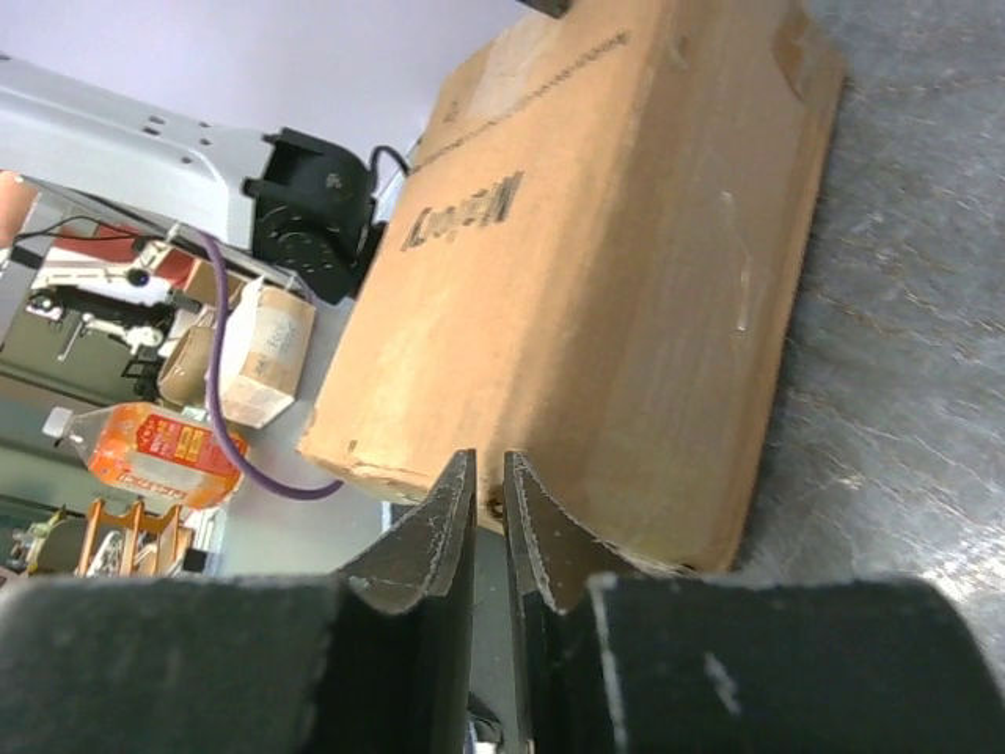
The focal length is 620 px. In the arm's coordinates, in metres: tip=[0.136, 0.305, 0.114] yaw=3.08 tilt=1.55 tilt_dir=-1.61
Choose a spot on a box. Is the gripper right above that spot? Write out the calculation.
Box: at (573, 305)
Spot straight below the gripper: (491, 464)
Error right in the image: about 0.026 m
Error up in the image: about 0.040 m
Image right, in the arm's axes = (cos(yaw), sin(yaw)) = (cos(3.08), sin(3.08)) = (-0.998, 0.062)
Image up, in the arm's axes = (-sin(yaw), cos(yaw)) = (-0.062, -0.998)
Move = error right * image right + error up * image up = 0.026 * (-0.998, 0.062) + 0.040 * (-0.062, -0.998) = (-0.028, -0.038) m
Goal = tip + move = (0.136, 0.305) + (-0.028, -0.038) = (0.108, 0.267) m
Distance to move = sqrt((-0.028)^2 + (-0.038)^2) = 0.047 m
Lined up (within 0.02 m)? 0.047 >= 0.02, so no
